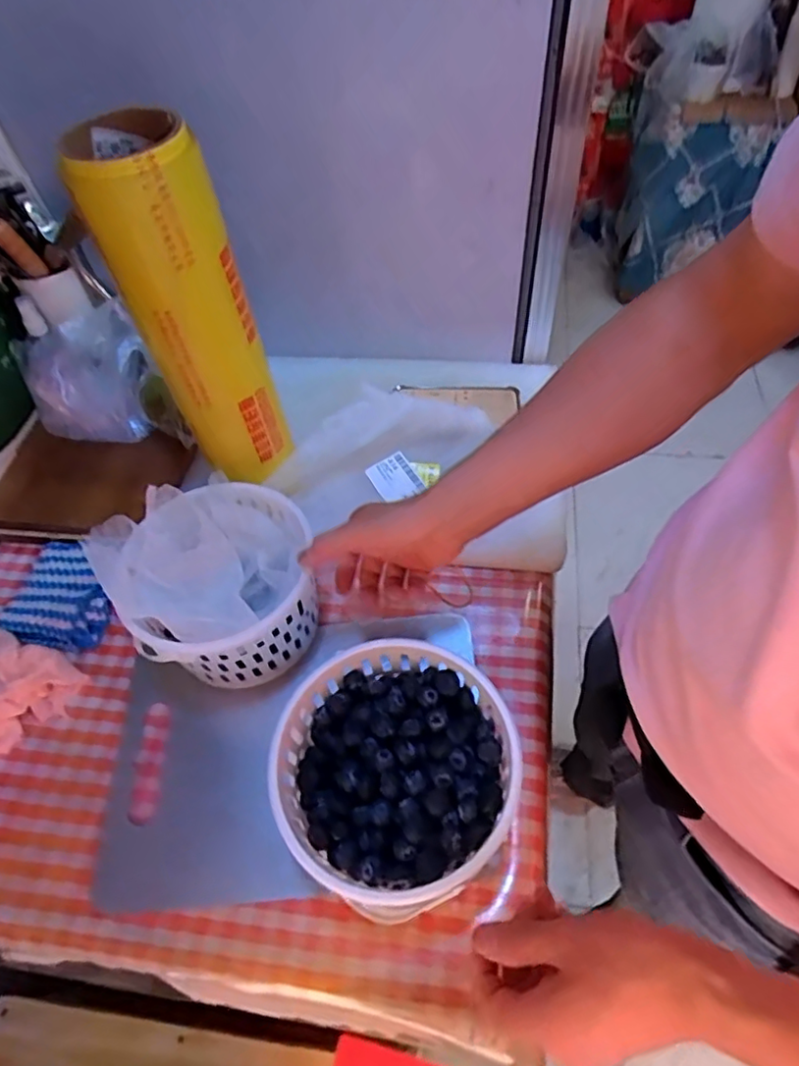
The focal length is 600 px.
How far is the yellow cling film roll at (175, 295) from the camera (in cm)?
52.3
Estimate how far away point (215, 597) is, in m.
0.50
